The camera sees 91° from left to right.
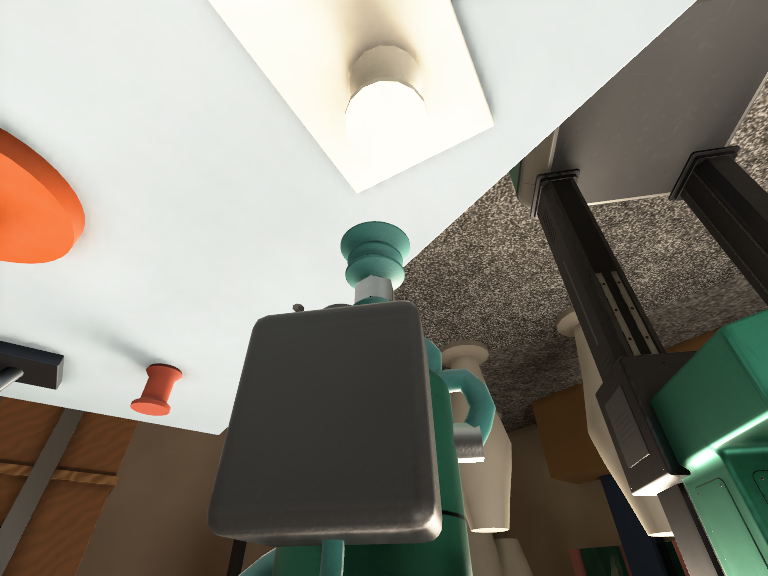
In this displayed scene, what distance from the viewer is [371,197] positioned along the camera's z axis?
33.0cm

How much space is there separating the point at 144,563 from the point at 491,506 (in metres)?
1.605

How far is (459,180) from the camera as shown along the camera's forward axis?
0.317 m

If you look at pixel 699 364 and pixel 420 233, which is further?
pixel 699 364

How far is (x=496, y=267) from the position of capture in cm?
156.7

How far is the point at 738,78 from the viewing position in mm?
753

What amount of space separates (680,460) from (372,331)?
1.978 ft

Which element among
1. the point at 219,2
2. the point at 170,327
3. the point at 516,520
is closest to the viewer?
the point at 219,2

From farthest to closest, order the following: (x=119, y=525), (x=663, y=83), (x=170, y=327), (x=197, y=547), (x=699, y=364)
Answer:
(x=197, y=547) > (x=119, y=525) > (x=663, y=83) > (x=170, y=327) > (x=699, y=364)

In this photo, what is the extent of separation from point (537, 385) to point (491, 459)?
99.6cm

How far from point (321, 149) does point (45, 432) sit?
5.459ft

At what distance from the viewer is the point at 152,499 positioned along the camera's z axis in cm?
187.0

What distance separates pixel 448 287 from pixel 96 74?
1.503m

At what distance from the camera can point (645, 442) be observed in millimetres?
533

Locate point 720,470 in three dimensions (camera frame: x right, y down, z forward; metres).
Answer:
(0.380, 0.206, 0.424)

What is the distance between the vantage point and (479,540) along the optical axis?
2215 millimetres

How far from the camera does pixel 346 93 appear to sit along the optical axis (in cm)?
25.3

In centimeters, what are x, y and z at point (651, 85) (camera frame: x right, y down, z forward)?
(54.3, -41.1, 76.3)

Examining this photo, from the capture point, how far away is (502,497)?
1592mm

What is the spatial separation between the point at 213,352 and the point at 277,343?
53.5cm

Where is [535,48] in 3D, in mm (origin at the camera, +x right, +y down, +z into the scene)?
(97, -153, 240)

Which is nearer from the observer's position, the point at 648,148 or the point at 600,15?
the point at 600,15

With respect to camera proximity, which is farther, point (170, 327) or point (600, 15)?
point (170, 327)
